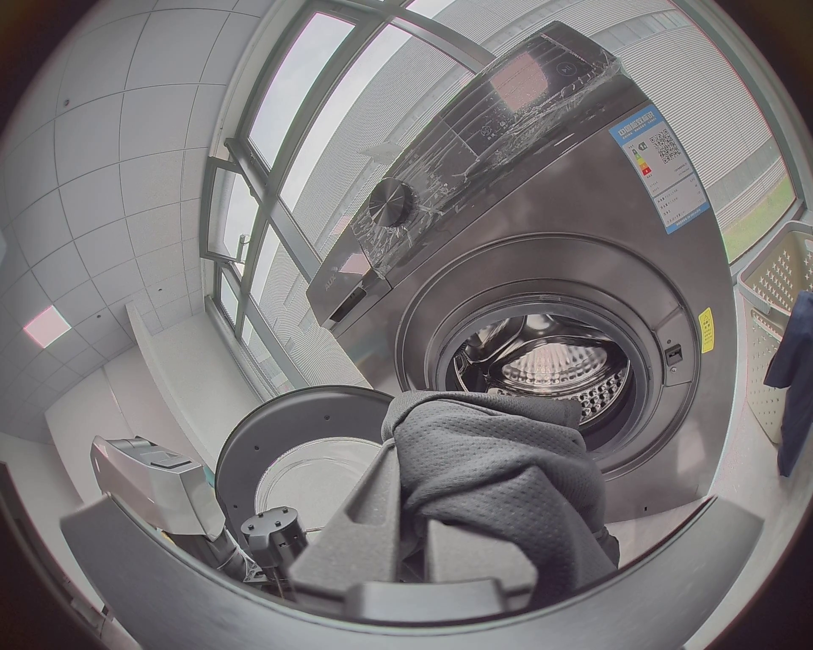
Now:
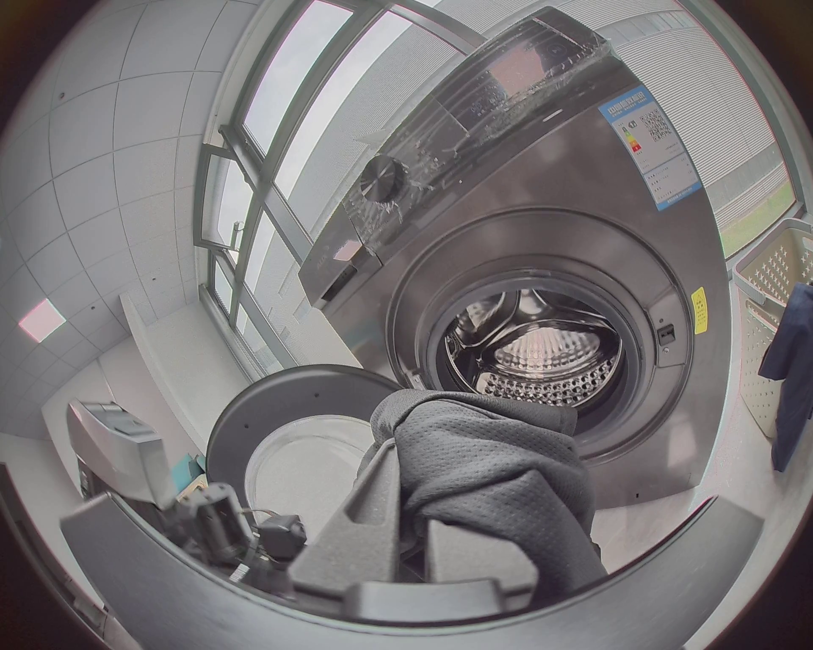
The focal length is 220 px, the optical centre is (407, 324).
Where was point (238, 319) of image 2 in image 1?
[243, 330]
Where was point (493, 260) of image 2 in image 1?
[504, 285]
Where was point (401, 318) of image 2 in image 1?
[410, 339]
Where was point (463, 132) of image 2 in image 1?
[473, 156]
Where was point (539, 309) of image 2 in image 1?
[546, 324]
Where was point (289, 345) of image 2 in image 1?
[293, 356]
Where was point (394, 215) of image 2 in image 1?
[403, 240]
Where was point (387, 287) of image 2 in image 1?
[396, 310]
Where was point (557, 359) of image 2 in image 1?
[565, 373]
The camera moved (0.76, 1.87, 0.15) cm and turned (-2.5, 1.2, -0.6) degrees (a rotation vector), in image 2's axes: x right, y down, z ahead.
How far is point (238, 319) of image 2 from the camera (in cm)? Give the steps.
Same point in image 1: (243, 330)
Lens distortion: too large to triangulate
Estimated depth ≈ 294.9 cm
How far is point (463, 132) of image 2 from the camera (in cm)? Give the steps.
Same point in image 1: (473, 156)
Lens distortion: too large to triangulate
Estimated depth ≈ 17.0 cm
